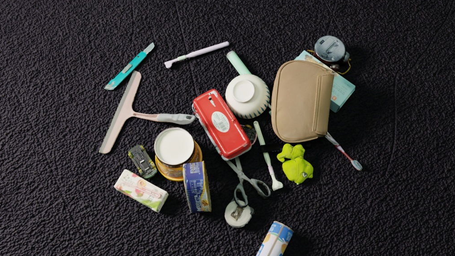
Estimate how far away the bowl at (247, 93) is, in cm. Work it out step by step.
Edges: (224, 96), (270, 96)
Physical span ≈ 11.7 cm
Apparent span = 270 - 224 = 46 px
Focal length ≈ 410 px
Depth = focal length * physical span / apparent span = 410 * 11.7 / 46 = 104.3 cm
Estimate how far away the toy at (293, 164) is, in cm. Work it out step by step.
Edges: (286, 143), (303, 181)
Physical span ≈ 10.5 cm
Apparent span = sqrt((303 - 286)^2 + (181 - 143)^2) = 42 px
Depth = focal length * physical span / apparent span = 410 * 10.5 / 42 = 102.5 cm
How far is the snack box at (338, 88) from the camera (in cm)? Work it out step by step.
Edges: (294, 58), (346, 100)
Physical span ≈ 17.9 cm
Apparent span = sqrt((346 - 294)^2 + (100 - 58)^2) = 67 px
Depth = focal length * physical span / apparent span = 410 * 17.9 / 67 = 109.5 cm
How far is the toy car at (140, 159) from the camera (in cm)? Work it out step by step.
Edges: (133, 147), (151, 177)
Physical span ≈ 8.9 cm
Apparent span = sqrt((151 - 133)^2 + (177 - 147)^2) = 35 px
Depth = focal length * physical span / apparent span = 410 * 8.9 / 35 = 104.3 cm
